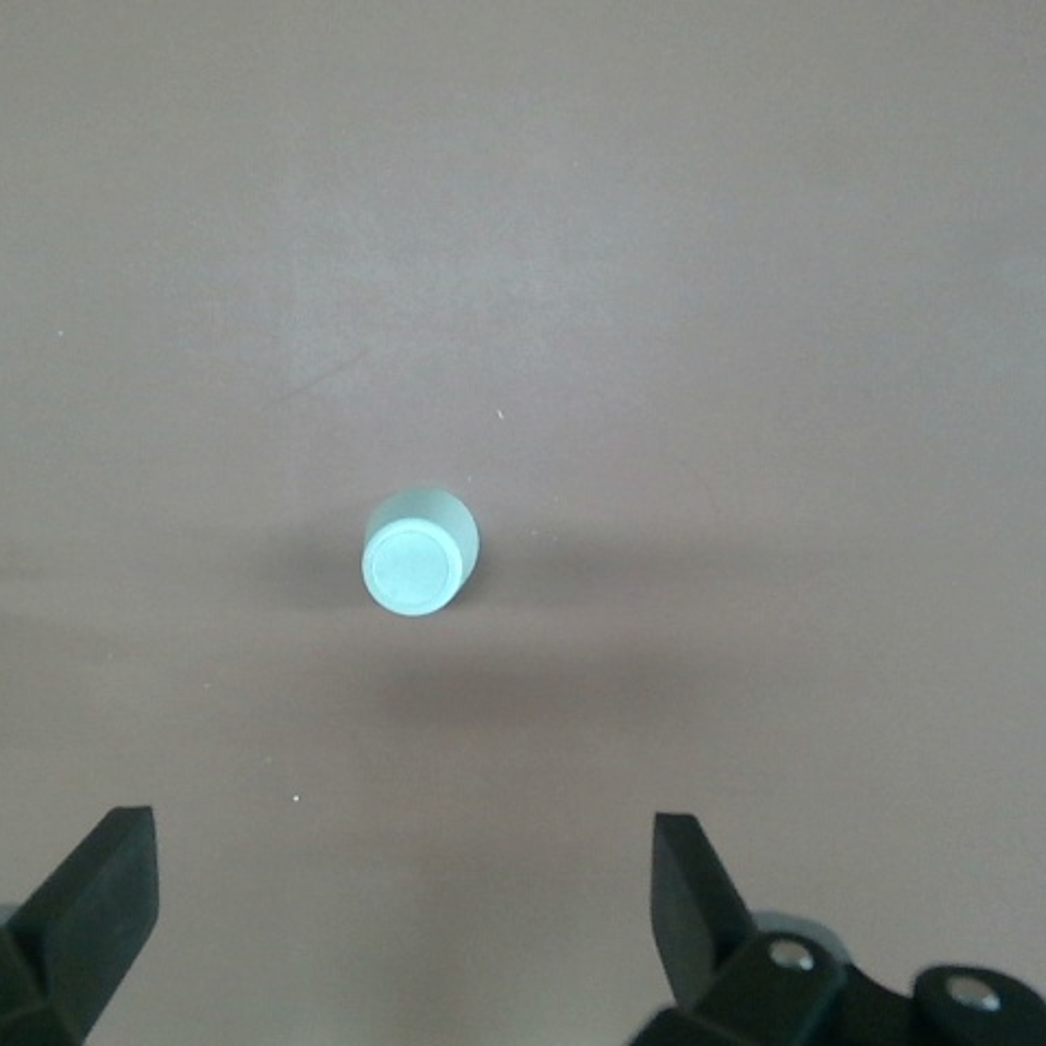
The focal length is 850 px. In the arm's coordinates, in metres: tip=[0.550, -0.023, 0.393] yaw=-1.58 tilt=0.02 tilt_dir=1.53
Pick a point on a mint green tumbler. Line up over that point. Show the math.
Mint green tumbler: at (423, 532)
Going straight down, the gripper lands at: (456, 567)
Gap right in the picture ≈ -0.018 m
Gap up in the picture ≈ 0.021 m
Picture right, in the arm's axes = (cos(yaw), sin(yaw)) = (cos(-1.58), sin(-1.58)) = (-0.009, -1.000)
Picture up, in the arm's axes = (-sin(yaw), cos(yaw)) = (1.000, -0.009)
Move = gap right · picture right + gap up · picture up = -0.018 · (-0.009, -1.000) + 0.021 · (1.000, -0.009) = (0.021, 0.018) m
New position = tip + move = (0.550, -0.023) + (0.021, 0.018) = (0.571, -0.005) m
Length of the move = √(0.021² + 0.018²) = 0.028 m
Lined up to begin with (within 0.02 m)? 0.028 ≥ 0.02, so no
